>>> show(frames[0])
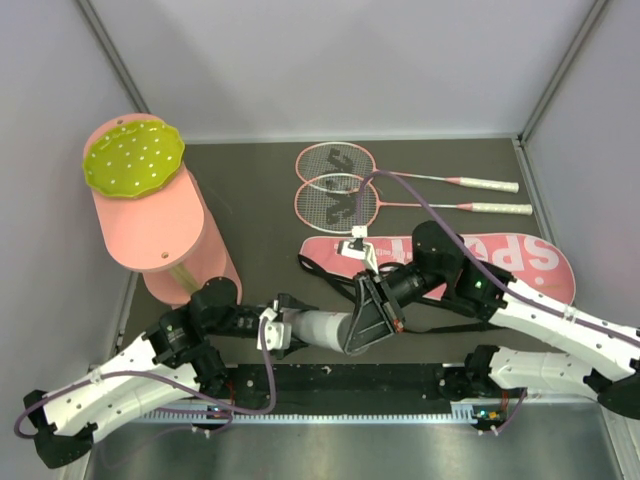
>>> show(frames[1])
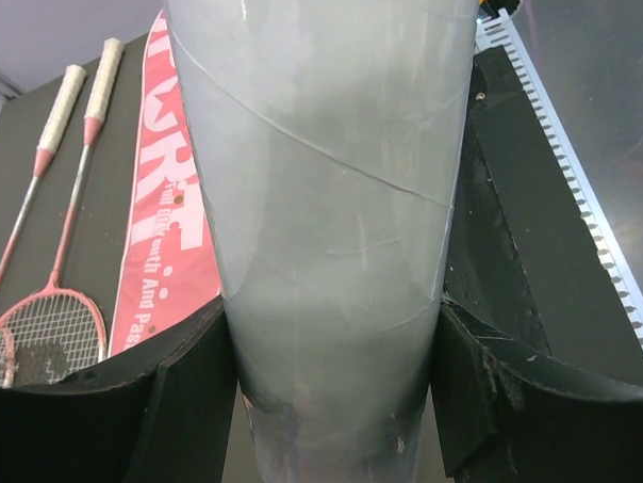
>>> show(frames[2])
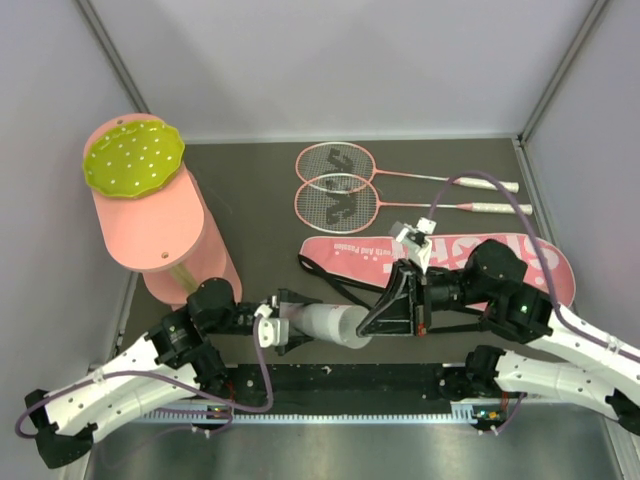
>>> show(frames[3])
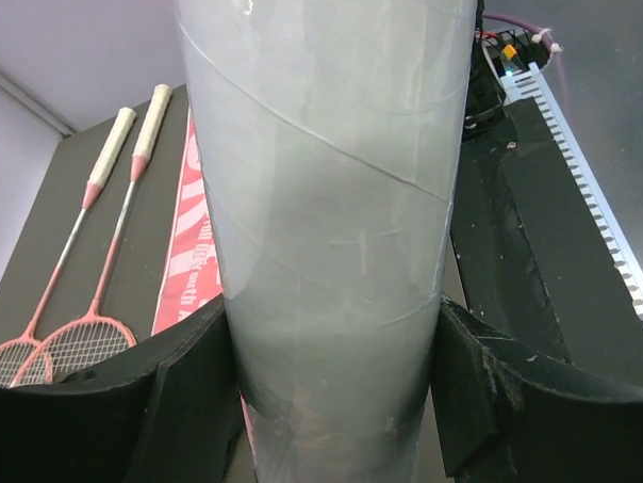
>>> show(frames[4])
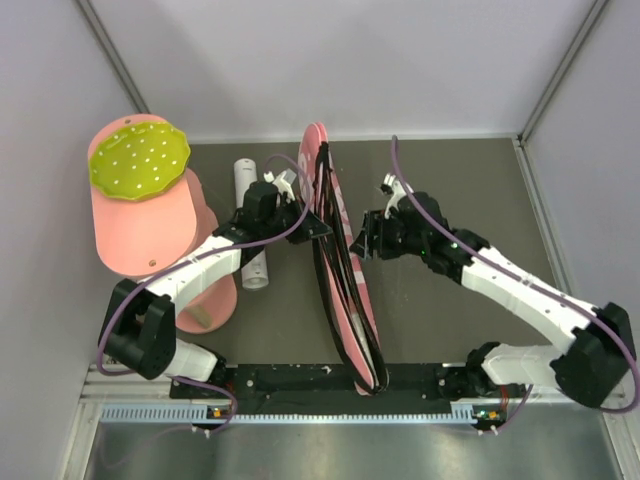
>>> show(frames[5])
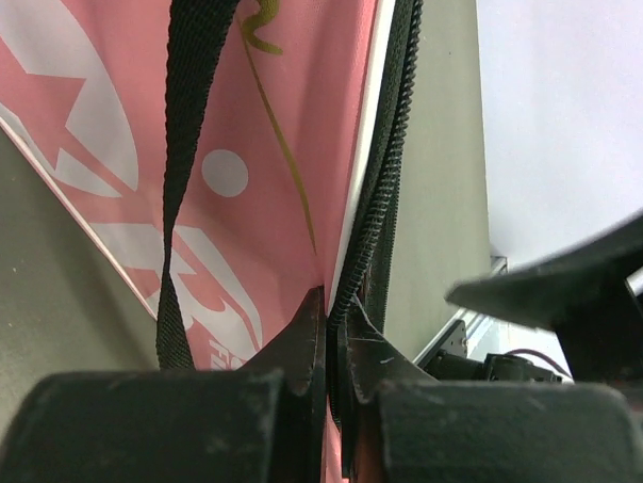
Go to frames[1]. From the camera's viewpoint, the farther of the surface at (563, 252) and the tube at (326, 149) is the surface at (563, 252).
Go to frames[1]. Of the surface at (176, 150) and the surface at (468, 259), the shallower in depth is the surface at (468, 259).
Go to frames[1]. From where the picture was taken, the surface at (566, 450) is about 5.6 cm away.
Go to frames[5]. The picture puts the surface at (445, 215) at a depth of 57.8 cm.
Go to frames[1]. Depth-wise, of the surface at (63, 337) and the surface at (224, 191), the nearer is the surface at (224, 191).
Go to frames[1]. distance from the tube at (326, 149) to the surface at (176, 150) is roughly 48.7 cm
